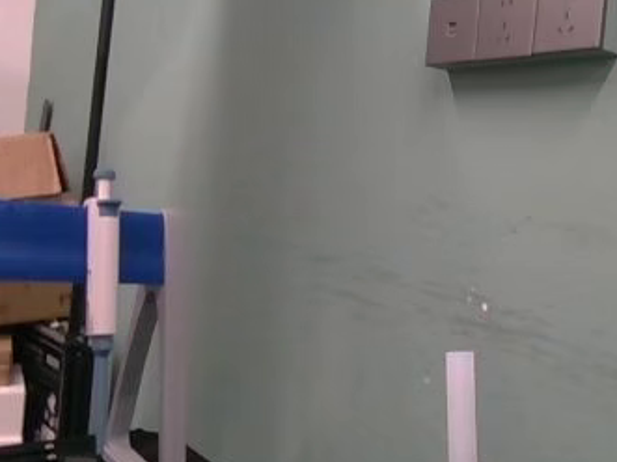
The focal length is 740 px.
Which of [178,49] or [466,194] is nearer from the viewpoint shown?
[466,194]

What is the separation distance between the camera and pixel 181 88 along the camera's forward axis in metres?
1.60

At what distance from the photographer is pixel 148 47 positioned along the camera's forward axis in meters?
1.77

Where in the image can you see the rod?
[461,440]

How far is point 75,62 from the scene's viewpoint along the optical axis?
223.4 centimetres

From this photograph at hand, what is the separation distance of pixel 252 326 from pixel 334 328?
240 mm

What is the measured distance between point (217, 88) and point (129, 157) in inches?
17.38

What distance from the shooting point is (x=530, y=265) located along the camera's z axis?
80.8 centimetres

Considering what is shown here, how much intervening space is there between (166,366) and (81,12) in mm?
1761

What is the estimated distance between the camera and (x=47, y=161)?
1.82 metres

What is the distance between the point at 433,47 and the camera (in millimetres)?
911

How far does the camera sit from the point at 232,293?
1.38 m

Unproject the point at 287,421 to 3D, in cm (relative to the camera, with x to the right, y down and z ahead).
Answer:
(-3.0, 30.9, 120.5)

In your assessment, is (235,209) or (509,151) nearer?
(509,151)

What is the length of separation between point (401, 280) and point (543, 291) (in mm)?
241

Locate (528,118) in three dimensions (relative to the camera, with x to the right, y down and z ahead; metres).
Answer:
(0.252, -0.130, 0.818)

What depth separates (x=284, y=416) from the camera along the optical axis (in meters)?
1.22

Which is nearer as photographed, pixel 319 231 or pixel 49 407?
pixel 319 231
